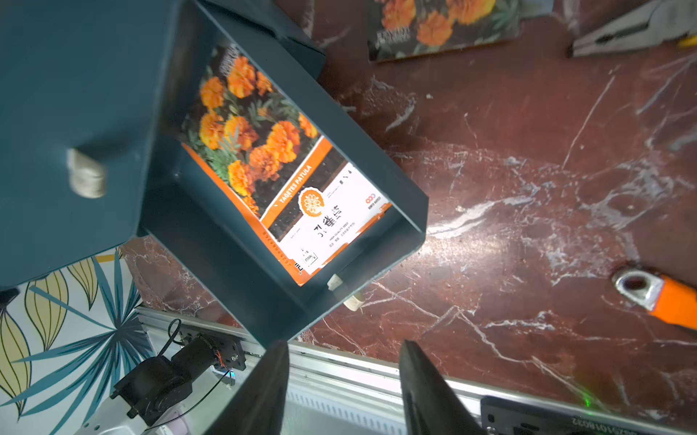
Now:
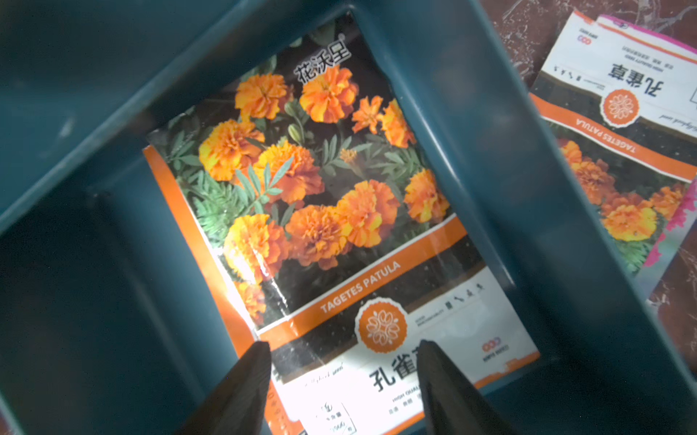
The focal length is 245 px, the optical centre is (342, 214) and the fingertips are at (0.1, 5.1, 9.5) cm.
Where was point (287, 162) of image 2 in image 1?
[236, 127]
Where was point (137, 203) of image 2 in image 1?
[192, 172]
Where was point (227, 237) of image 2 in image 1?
[229, 177]
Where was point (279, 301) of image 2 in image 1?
[261, 202]
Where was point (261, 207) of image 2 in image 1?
[235, 156]
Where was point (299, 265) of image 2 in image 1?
[262, 181]
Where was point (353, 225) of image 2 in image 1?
[279, 151]
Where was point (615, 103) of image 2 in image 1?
out of view
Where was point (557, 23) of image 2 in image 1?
out of view
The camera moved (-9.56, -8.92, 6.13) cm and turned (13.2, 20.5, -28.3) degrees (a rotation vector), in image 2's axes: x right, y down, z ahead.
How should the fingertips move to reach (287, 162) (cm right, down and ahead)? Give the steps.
Match in image 1: (236, 127)
Lens distortion: small
Without the rotation = (236, 127) rotated by (-13.2, -20.5, 28.3) degrees = (180, 107)
Disparity in x = 180 - 287 = -107 px
Pixels from centre = 180 - 342 = -162 px
Depth = (focal length · move right - pixels from centre · move ahead) / disparity = (245 · (-9.56) - (-162) · 6.13) / (-107) = (-2342.2 - (-993.06)) / (-107) = -1349.14 / (-107) = 12.6 cm
Right of the camera ≈ -2.8 cm
Down from the camera ≈ -2.5 cm
Offset = (right, down, depth) - fingertips = (-2.8, -2.5, 12.6) - (0.1, 5.1, 9.5) = (-2.9, -7.6, 3.1) cm
Between the fingers? no
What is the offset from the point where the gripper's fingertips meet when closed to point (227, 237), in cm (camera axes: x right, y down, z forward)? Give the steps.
Match in image 1: (229, 177)
Lens distortion: small
Without the rotation = (229, 177) rotated by (-13.2, -20.5, 28.3) degrees = (134, 146)
Disparity in x = 134 - 227 = -93 px
Pixels from centre = 134 - 342 = -208 px
Depth = (focal length · move right - pixels from centre · move ahead) / disparity = (245 · (-9.56) - (-208) · 6.13) / (-93) = (-2342.2 - (-1275.04)) / (-93) = -1067.16 / (-93) = 11.5 cm
Right of the camera = (x - centre x) · depth / focal length = (227 - 342) · 11.5 / 245 = -5.4 cm
Down from the camera = (y - centre y) · depth / focal length = (237 - 214) · 11.5 / 245 = 1.1 cm
Offset = (right, down, depth) - fingertips = (-5.4, 1.1, 11.5) - (0.1, 5.1, 9.5) = (-5.5, -4.0, 2.0) cm
Between the fingers? no
